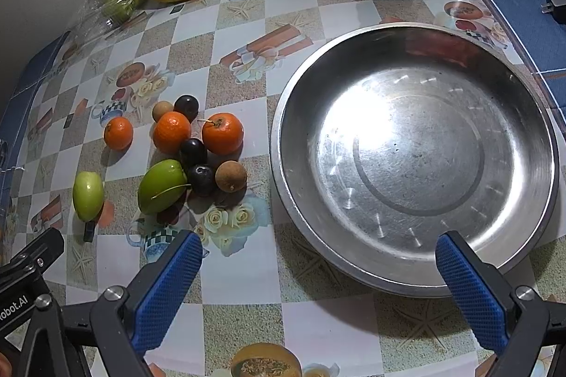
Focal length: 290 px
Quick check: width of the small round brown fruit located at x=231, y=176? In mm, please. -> 26 mm
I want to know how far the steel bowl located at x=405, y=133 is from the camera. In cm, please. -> 23.4 cm
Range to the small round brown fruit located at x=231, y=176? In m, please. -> 0.216 m
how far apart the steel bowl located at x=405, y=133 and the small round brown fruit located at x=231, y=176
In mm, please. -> 147 mm
